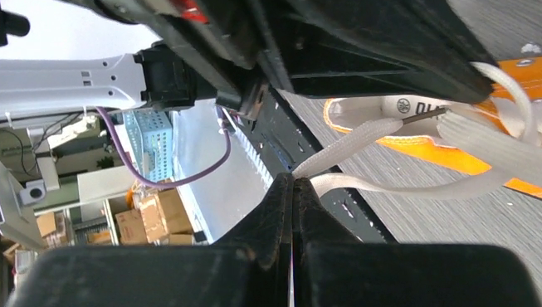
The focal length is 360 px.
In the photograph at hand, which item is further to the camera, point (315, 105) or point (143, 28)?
point (143, 28)

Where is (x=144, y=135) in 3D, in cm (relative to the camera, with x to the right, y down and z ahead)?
(-32.5, -4.7, 95.3)

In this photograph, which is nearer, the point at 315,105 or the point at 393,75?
the point at 393,75

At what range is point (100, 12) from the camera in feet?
0.396

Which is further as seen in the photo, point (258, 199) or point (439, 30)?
point (258, 199)

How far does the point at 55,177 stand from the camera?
89.5 cm

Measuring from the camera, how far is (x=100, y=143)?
148.8 cm

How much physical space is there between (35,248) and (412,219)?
86.4 cm

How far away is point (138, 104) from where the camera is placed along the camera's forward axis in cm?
46.1

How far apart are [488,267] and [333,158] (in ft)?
0.363

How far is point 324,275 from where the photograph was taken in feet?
0.108

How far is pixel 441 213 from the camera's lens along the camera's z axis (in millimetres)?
267

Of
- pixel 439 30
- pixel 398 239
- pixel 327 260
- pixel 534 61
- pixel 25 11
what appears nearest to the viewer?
pixel 327 260

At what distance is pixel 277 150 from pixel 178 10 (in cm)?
40.8

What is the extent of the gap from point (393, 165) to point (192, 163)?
65.1 cm

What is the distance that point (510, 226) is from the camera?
221mm

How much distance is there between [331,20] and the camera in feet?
0.271

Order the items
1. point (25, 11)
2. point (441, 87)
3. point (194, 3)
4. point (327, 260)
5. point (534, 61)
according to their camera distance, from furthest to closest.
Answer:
1. point (25, 11)
2. point (534, 61)
3. point (441, 87)
4. point (194, 3)
5. point (327, 260)

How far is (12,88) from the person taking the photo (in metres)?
0.369

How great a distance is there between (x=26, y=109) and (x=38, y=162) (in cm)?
53.7

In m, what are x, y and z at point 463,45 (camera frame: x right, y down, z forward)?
(0.066, -0.037, 0.115)

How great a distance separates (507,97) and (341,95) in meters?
0.072

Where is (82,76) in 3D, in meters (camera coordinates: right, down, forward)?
(-0.208, -0.086, 0.411)
